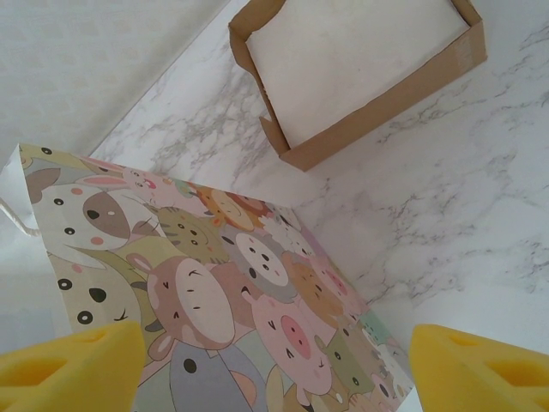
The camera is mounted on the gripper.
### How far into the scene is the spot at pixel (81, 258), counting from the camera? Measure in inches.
5.7

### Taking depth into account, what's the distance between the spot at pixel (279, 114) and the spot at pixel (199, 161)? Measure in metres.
0.155

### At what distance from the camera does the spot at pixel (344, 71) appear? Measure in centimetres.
35.9

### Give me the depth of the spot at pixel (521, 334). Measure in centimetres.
25.8

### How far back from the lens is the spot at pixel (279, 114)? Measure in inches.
15.7

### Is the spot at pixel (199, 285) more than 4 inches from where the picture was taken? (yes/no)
yes

